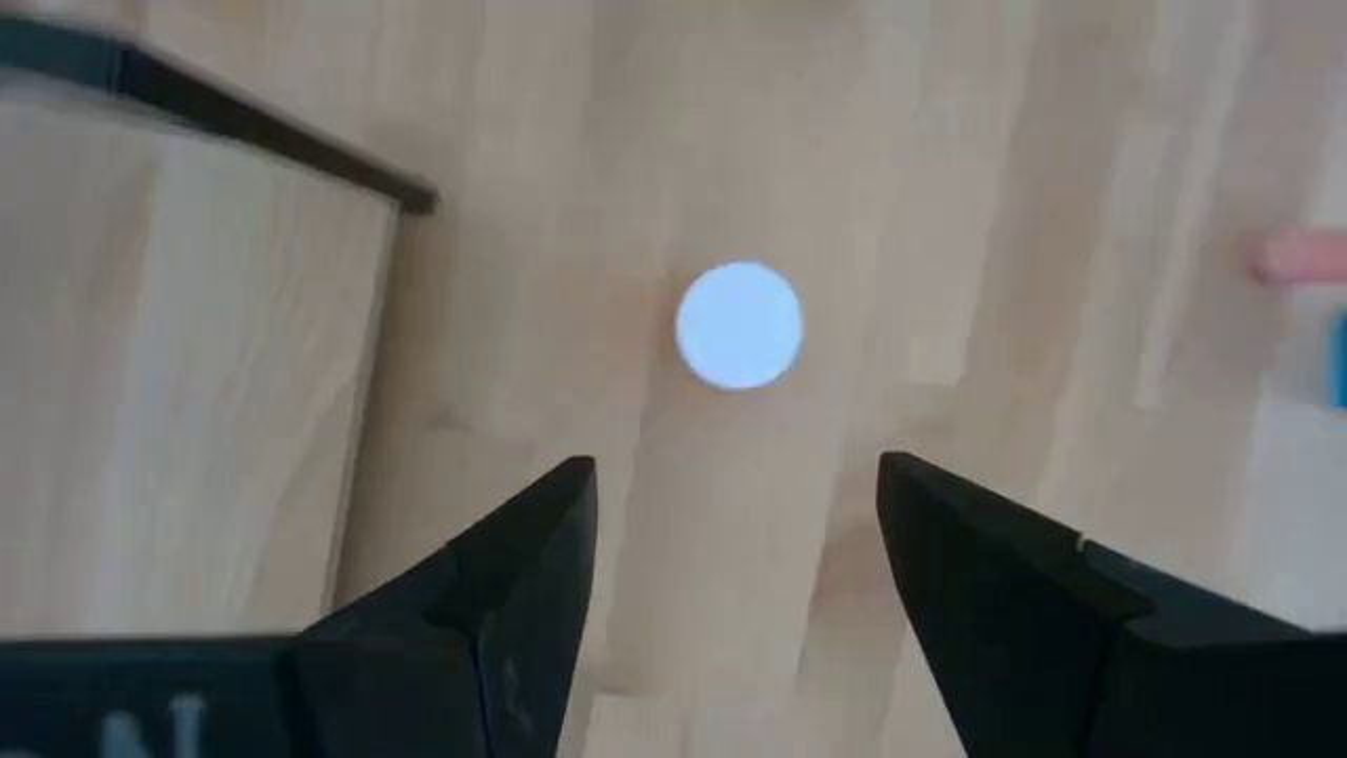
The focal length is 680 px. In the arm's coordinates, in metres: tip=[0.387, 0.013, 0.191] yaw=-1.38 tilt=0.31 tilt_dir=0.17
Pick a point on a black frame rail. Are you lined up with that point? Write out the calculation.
Black frame rail: pixel (87, 60)
Where the gripper would land: (696, 398)
Error right in the picture ≈ -0.115 m
Error up in the picture ≈ 0.074 m
Picture right, in the arm's axes = (cos(yaw), sin(yaw)) = (cos(-1.38), sin(-1.38)) = (0.190, -0.982)
Picture up, in the arm's axes = (-sin(yaw), cos(yaw)) = (0.982, 0.190)
Move = error right · picture right + error up · picture up = -0.115 · (0.190, -0.982) + 0.074 · (0.982, 0.190) = (0.051, 0.127) m
New position = tip + move = (0.387, 0.013) + (0.051, 0.127) = (0.438, 0.140) m
Length of the move = √(0.051² + 0.127²) = 0.137 m
Lined up (within 0.02 m)? 0.137 ≥ 0.02, so no
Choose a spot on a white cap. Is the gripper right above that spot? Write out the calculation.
White cap: pixel (741, 323)
Where the gripper would land: (696, 398)
Error right in the picture ≈ 0.013 m
Error up in the picture ≈ 0.032 m
Picture right, in the arm's axes = (cos(yaw), sin(yaw)) = (cos(-1.38), sin(-1.38)) = (0.190, -0.982)
Picture up, in the arm's axes = (-sin(yaw), cos(yaw)) = (0.982, 0.190)
Move = error right · picture right + error up · picture up = 0.013 · (0.190, -0.982) + 0.032 · (0.982, 0.190) = (0.034, -0.007) m
New position = tip + move = (0.387, 0.013) + (0.034, -0.007) = (0.421, 0.006) m
Length of the move = √(0.034² + (-0.007)²) = 0.035 m
Lined up (within 0.02 m)? 0.035 ≥ 0.02, so no
